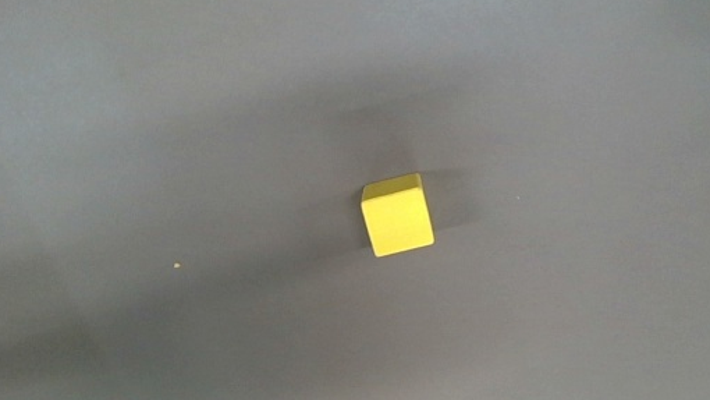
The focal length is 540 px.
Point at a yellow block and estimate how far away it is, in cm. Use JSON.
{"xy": [396, 208], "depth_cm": 41.7}
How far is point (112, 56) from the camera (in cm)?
42.1
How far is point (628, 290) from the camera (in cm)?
49.8
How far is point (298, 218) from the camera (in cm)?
47.2
